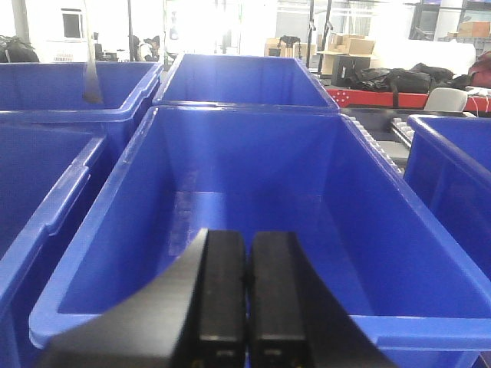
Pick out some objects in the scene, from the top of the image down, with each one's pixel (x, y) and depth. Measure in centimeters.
1. blue plastic bin: [193, 80]; 109.3 cm
2. black bag: [399, 80]; 268.0 cm
3. black bag: [370, 80]; 269.7 cm
4. blue plastic bin: [37, 93]; 84.4 cm
5. white chair: [441, 99]; 245.7 cm
6. blue plastic bin: [449, 166]; 55.9 cm
7. blue plastic bin: [50, 179]; 55.9 cm
8. blue plastic bin: [413, 290]; 39.5 cm

